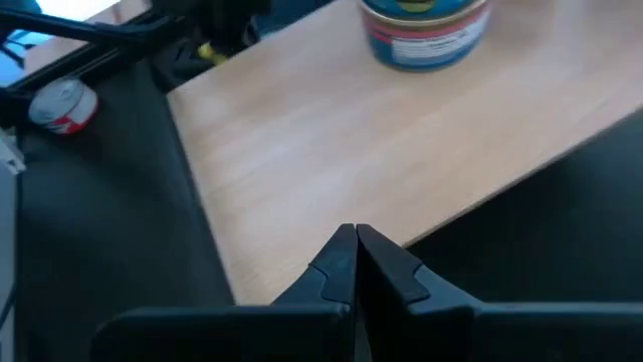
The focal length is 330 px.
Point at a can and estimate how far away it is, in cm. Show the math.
Location: (63, 106)
Edge pixels: (50, 130), (79, 79)
Size in the image = √((79 − 50)² + (130 − 79)²) = 59 px
True size ≈ 8.5 cm
Depth = focal length × true size / size in the image = 330 × 8.5 / 59 = 47.5 cm
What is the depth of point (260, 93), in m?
0.24
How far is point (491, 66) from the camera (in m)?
0.20
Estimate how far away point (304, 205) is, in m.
0.19
